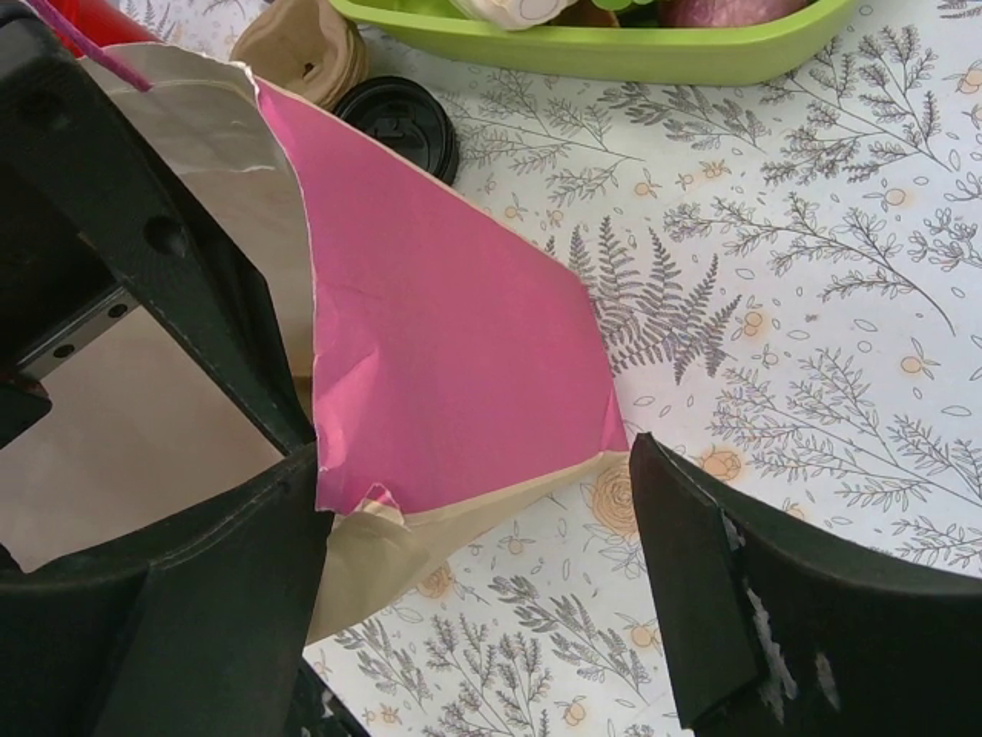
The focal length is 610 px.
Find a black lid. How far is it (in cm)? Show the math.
Location: (390, 108)
Edge pixels: (354, 86), (458, 150)
Apparent span = sqrt((458 - 354)^2 + (150 - 86)^2) = 122 px
Actual span: about 8.6 cm
Distance = focal length * actual span / apparent span = 610 * 8.6 / 122 = 43.0 cm
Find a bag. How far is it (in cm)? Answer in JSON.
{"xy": [410, 380], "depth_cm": 15.2}
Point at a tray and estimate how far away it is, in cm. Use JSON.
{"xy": [752, 54], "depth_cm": 29.5}
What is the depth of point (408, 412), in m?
0.148
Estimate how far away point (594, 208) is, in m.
0.386
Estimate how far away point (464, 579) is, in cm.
39.0
